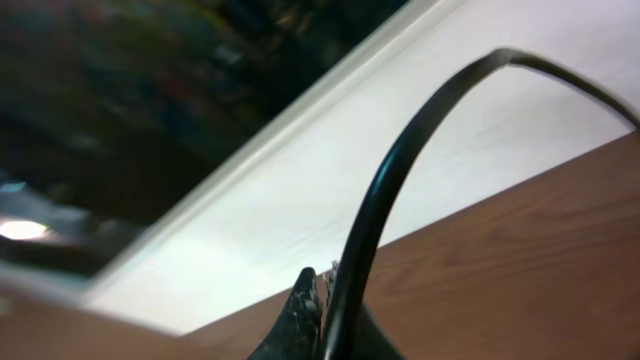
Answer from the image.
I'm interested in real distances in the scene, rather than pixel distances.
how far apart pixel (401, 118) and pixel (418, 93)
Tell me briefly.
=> The distance from pixel (401, 118) to pixel (418, 93) is 46 millimeters.
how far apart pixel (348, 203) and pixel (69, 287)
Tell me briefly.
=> The distance from pixel (348, 203) to pixel (69, 287) is 1002 millimeters.
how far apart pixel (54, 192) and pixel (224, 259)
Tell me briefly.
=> The distance from pixel (54, 192) to pixel (224, 259) is 598 millimeters.
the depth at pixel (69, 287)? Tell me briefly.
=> The picture puts pixel (69, 287) at a depth of 1040 millimeters.
